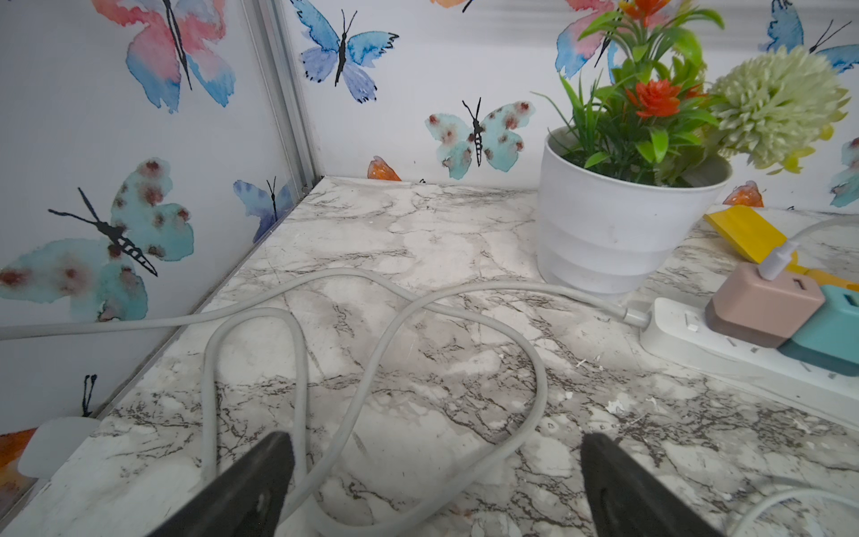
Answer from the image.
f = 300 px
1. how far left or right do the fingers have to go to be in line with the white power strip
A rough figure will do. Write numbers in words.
Right eighteen centimetres
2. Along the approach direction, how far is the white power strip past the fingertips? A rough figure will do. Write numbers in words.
Eleven centimetres
